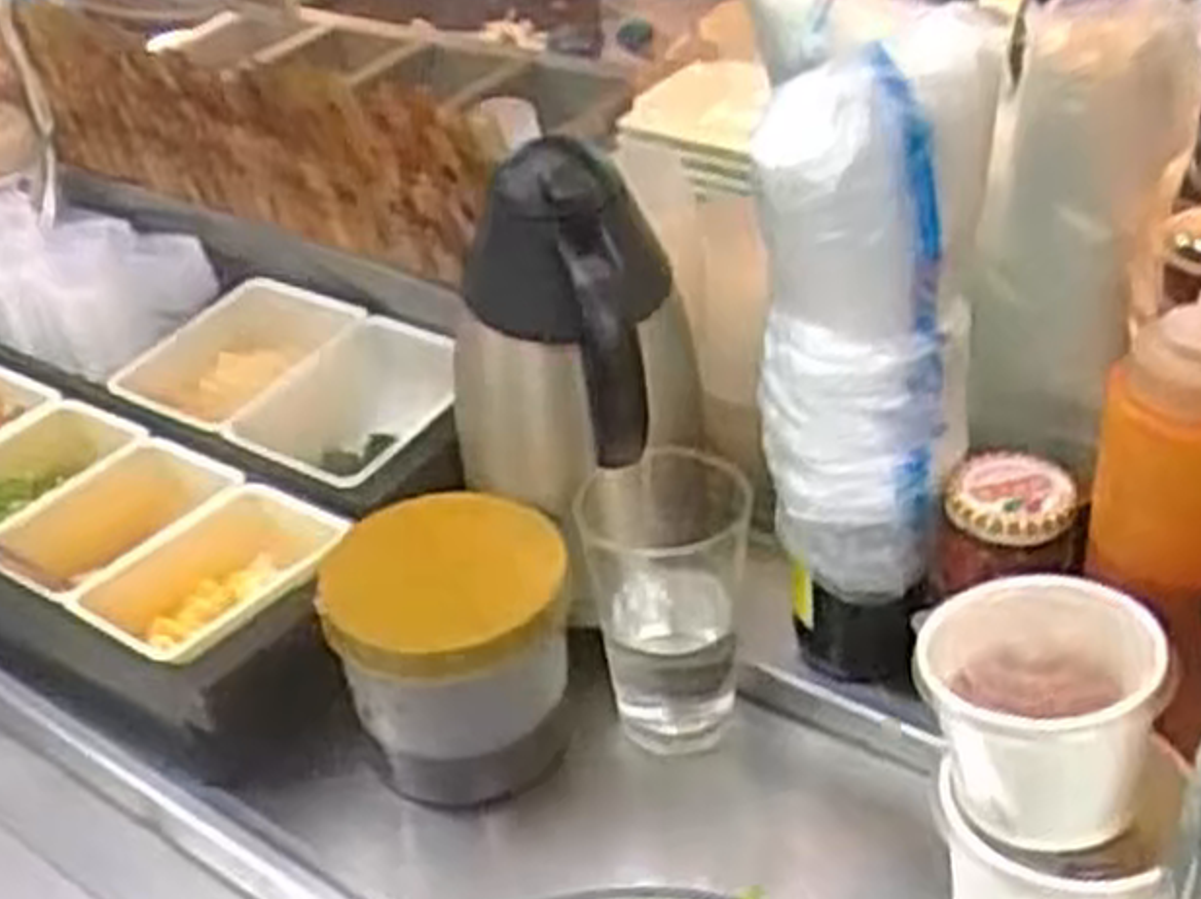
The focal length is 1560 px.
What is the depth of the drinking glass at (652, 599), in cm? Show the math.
Edge pixels: (652, 448), (710, 746)
Real size ≈ 16.1 cm
Size in pixels = sqrt((710 - 652)^2 + (746 - 448)^2) = 304 px
Depth = focal length * real size / size in pixels = 1560 * 16.1 / 304 = 82.6 cm
